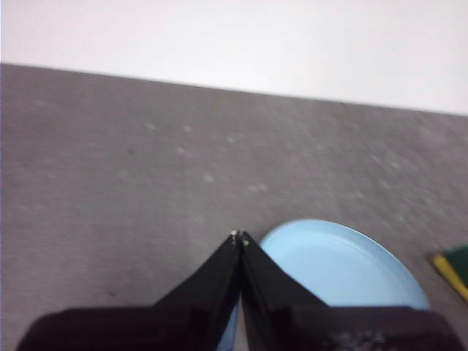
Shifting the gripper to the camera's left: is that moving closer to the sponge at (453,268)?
No
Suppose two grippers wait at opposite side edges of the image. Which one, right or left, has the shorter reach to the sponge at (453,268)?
Right
